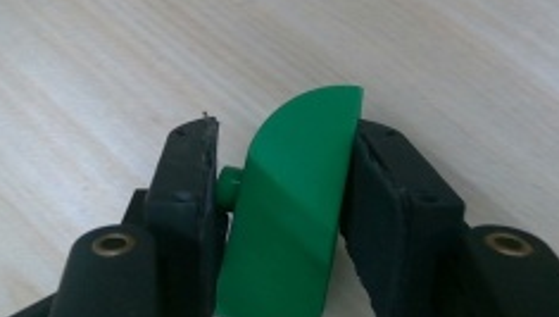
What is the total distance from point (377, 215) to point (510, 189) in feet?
0.186

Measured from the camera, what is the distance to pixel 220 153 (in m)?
0.134

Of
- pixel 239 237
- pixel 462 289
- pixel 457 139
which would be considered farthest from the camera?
pixel 457 139

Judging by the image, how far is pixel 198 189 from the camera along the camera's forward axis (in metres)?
0.077

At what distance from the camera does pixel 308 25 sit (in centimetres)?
13.6

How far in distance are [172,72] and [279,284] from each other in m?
0.070

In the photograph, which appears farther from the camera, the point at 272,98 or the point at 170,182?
the point at 272,98

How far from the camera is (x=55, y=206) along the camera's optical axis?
0.444 feet

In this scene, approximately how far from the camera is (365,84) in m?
0.132

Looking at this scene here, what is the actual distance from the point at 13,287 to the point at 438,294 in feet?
0.359

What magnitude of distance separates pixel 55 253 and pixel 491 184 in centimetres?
11.1

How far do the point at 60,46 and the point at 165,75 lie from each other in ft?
0.108

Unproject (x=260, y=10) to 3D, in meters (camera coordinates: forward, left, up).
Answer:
(0.137, 0.005, 0.040)

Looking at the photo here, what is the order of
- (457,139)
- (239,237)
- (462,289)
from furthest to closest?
(457,139)
(239,237)
(462,289)

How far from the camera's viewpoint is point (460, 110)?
129mm

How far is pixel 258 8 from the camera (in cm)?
13.7

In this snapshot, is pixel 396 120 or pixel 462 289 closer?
pixel 462 289

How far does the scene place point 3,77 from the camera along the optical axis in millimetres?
142

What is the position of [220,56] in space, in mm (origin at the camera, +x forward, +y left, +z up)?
(137, 16, 28)

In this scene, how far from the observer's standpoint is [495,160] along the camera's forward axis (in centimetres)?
12.7

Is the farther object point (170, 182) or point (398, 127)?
point (398, 127)

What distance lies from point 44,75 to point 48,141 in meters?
0.020

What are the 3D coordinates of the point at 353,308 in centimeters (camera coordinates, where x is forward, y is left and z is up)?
(12.6, -1.7, -3.5)
